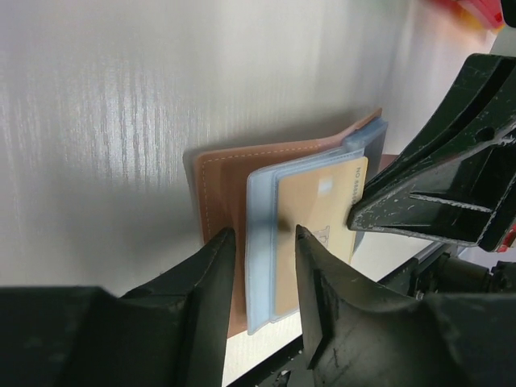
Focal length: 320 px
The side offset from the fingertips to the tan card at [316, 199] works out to 26 millimetres right.
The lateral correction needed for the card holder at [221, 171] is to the left.
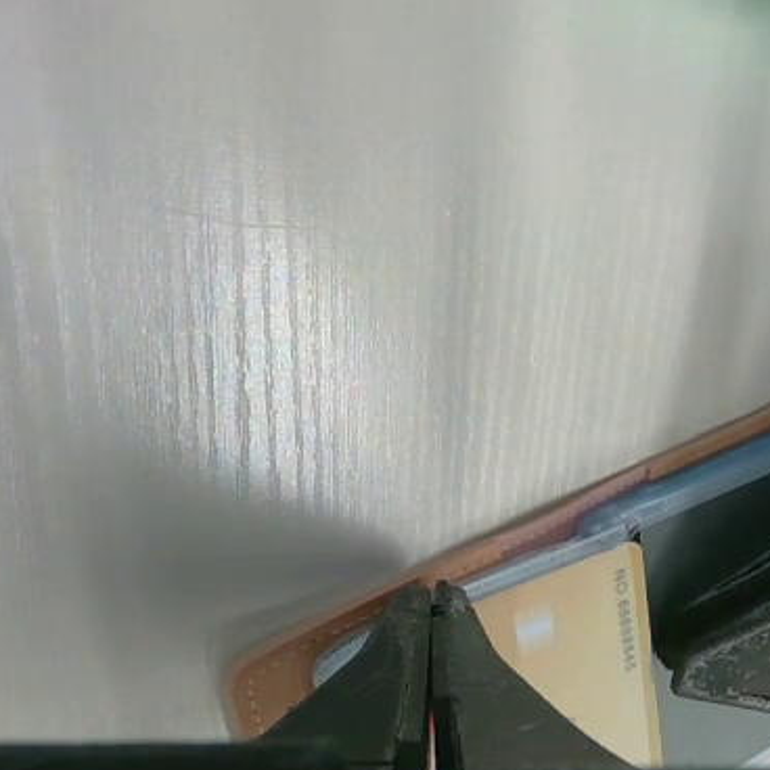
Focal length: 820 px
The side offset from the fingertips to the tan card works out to 29 millimetres right.
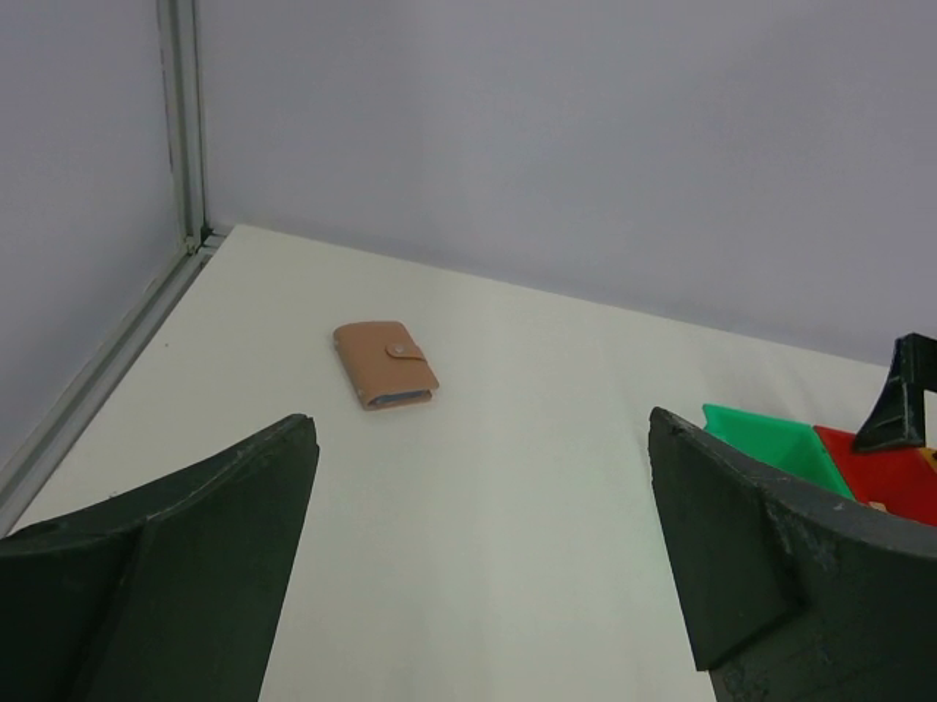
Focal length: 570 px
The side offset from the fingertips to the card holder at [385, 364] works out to 92 millimetres left.
